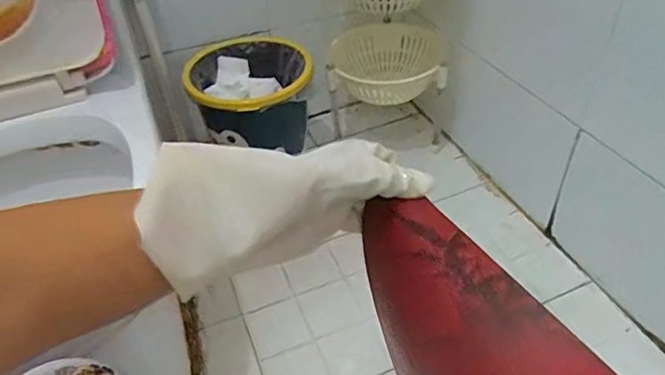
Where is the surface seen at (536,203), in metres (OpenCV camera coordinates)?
(0.476, 0.037, 1.184)

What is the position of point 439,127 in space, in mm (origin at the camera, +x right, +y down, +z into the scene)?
(249, -140, 1180)

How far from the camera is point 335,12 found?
47.31 inches

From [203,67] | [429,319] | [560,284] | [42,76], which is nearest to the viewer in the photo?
[429,319]

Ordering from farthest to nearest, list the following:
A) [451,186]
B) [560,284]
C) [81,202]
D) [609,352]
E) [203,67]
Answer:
1. [451,186]
2. [203,67]
3. [560,284]
4. [609,352]
5. [81,202]

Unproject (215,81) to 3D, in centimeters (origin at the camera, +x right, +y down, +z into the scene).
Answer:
(-24.9, -22.5, 107.8)

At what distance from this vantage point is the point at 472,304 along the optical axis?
382 mm

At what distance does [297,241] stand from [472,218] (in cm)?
73.3

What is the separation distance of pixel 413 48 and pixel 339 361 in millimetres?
758

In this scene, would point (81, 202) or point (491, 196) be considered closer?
point (81, 202)

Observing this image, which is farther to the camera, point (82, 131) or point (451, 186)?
point (451, 186)

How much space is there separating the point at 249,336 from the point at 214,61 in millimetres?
564

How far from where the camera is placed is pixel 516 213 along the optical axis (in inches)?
41.03

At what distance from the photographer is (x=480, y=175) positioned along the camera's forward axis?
1.207 metres

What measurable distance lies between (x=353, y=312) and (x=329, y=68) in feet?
1.661

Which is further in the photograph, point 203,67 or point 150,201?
point 203,67

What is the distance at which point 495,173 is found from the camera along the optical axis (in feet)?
3.959

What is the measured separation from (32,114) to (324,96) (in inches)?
27.81

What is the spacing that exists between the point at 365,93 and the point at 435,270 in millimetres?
724

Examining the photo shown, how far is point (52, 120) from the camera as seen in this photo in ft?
2.315

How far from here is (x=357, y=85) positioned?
3.464ft

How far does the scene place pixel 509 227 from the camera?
101.9cm

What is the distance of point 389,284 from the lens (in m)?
0.446
